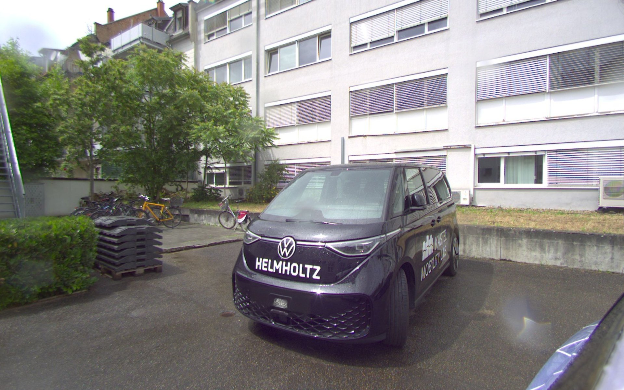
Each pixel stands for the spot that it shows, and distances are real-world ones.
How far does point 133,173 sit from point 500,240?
1509 centimetres

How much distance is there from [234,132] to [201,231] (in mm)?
4931

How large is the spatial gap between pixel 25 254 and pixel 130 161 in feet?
34.9

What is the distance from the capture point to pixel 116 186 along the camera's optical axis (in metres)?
16.2

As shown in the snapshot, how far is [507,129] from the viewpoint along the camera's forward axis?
447 inches

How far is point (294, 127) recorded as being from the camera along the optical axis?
16.8 metres

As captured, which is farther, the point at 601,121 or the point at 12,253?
the point at 601,121

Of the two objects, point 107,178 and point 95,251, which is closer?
point 95,251

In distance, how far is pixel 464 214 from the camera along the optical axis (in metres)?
9.26

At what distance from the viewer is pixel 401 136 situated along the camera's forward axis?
1348 cm

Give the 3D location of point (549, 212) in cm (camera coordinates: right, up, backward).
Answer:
(717, -59, -956)

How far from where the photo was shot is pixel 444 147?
41.0ft

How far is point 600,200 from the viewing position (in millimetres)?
9931

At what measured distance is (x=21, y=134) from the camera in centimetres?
1356

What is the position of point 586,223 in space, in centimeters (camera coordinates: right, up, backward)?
(613, -67, -709)

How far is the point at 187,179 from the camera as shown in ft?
58.5

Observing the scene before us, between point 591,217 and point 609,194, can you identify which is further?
point 609,194

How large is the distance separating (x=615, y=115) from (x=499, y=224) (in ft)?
21.6

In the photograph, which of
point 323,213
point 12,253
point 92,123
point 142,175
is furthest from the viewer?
point 142,175

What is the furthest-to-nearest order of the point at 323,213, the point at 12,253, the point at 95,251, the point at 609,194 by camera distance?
the point at 609,194 → the point at 95,251 → the point at 12,253 → the point at 323,213

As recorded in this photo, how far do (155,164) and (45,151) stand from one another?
493 centimetres

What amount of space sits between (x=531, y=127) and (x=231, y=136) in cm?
1126

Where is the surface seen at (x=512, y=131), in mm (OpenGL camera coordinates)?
(7127, 2021, -11234)
